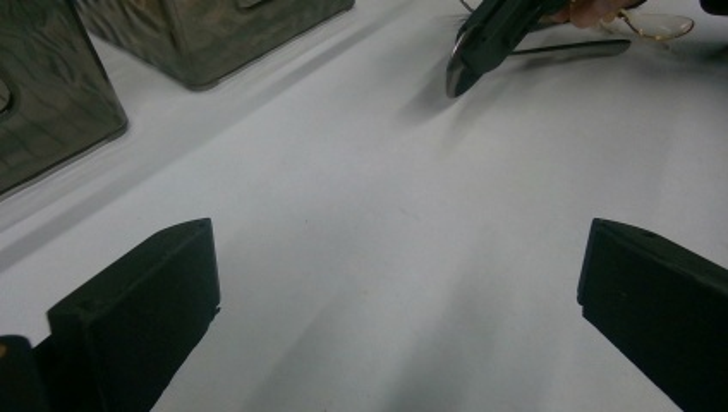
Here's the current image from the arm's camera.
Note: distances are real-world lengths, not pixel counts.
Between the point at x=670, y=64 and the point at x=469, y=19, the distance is 184 millimetres.
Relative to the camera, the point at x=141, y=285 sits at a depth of 64 millimetres.
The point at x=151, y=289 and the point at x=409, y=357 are 88 millimetres apart.
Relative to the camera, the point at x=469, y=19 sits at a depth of 198 millimetres.
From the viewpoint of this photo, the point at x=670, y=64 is 272 millimetres away.
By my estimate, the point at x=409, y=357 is 126 millimetres from the camera.
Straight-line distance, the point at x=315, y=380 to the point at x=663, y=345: 93 millimetres.
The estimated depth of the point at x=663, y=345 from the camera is 63 millimetres.
